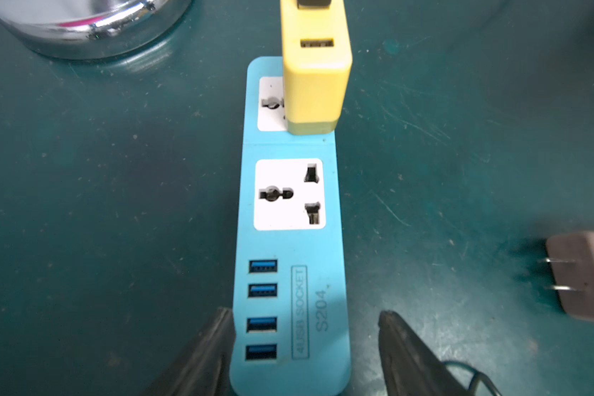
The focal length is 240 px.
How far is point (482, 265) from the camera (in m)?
0.134
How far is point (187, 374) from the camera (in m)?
0.064
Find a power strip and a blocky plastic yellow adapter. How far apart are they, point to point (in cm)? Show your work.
Power strip: pixel (290, 361), depth ≈ 8.8 cm
Blocky plastic yellow adapter: pixel (316, 44), depth ≈ 8.9 cm
Offset in the image plane ≈ 11.0 cm
Depth offset = 8.9 − 8.8 = 0.1 cm
Distance = √(offset in the image plane² + depth offset²) = √(11.0² + 0.1²) = 11.0 cm
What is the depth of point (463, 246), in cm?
13.7
